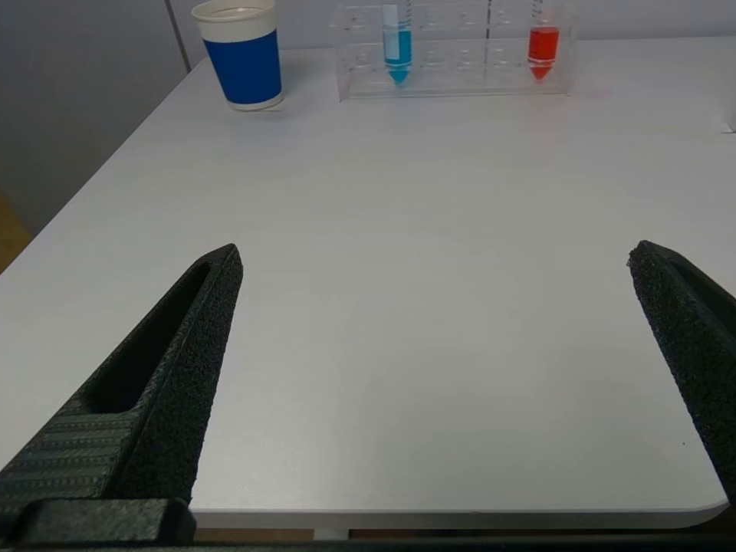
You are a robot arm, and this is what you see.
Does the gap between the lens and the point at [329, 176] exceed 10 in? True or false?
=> true
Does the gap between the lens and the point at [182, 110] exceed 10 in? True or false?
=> true
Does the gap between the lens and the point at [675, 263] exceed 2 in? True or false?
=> true
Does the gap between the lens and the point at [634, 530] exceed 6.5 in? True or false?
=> true
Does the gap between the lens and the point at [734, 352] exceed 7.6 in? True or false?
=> false
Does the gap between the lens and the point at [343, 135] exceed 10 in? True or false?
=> true
